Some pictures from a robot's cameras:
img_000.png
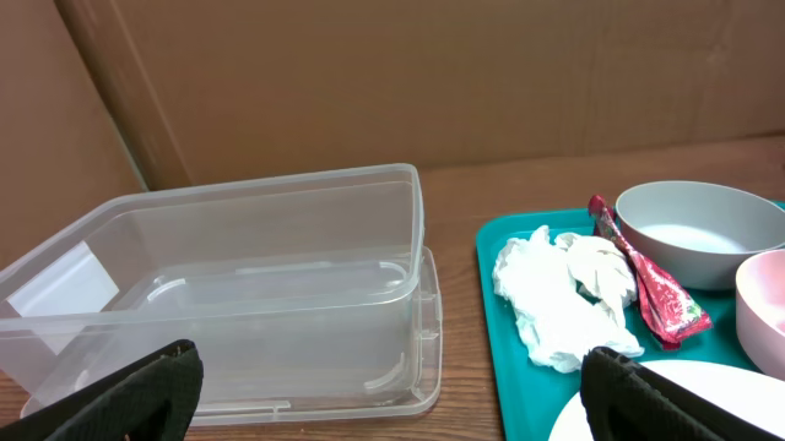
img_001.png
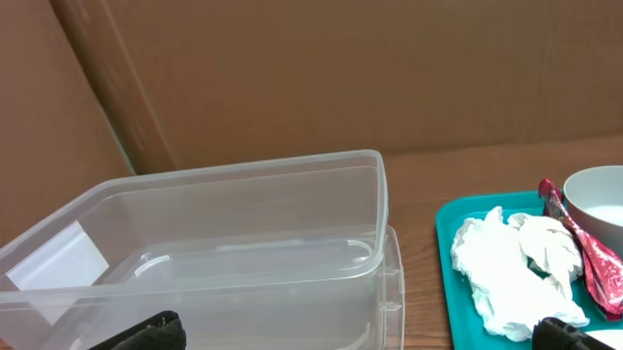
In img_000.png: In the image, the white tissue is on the right.
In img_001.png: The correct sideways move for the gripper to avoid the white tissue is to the left.
